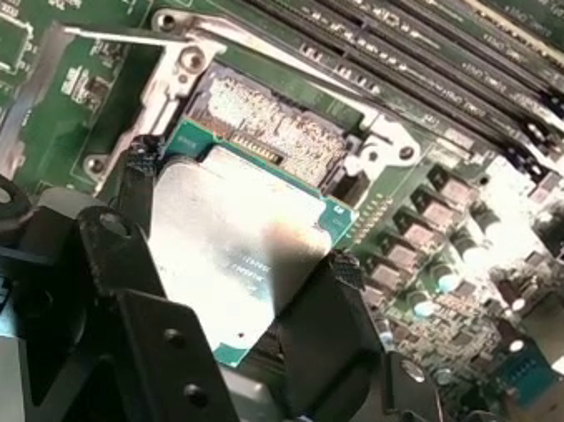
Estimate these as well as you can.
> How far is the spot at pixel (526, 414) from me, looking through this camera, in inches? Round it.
The camera sees the spot at pixel (526, 414) at a depth of 11 inches.
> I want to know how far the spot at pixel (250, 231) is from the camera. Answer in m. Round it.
The depth of the spot at pixel (250, 231) is 0.16 meters.
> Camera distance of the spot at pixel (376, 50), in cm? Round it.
Relative to the camera, the spot at pixel (376, 50) sits at a depth of 22 centimeters.
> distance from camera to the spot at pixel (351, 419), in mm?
The camera sees the spot at pixel (351, 419) at a depth of 120 millimeters.
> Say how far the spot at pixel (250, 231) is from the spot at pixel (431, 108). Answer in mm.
A string stretched from the spot at pixel (250, 231) to the spot at pixel (431, 108) would measure 104 millimeters.
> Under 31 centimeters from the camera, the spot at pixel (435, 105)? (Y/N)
Y
